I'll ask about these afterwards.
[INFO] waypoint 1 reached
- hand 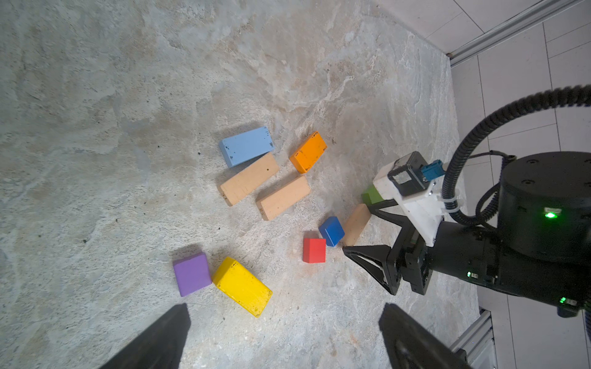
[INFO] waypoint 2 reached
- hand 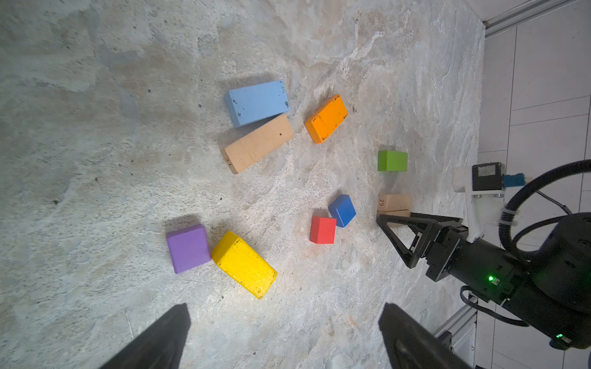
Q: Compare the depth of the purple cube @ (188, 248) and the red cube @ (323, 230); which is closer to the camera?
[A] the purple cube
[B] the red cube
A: A
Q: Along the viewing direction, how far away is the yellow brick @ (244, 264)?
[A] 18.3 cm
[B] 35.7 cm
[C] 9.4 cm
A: A
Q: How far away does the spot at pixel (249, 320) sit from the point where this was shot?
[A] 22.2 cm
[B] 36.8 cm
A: A
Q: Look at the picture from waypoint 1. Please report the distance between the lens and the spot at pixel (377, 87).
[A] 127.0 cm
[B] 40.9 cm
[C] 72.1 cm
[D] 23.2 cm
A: B
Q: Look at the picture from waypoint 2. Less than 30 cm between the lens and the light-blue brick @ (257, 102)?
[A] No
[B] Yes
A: B
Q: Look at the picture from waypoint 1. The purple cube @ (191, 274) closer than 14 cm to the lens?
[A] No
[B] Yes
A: A
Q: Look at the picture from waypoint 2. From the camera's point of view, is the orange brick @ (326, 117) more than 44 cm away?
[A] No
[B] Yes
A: A
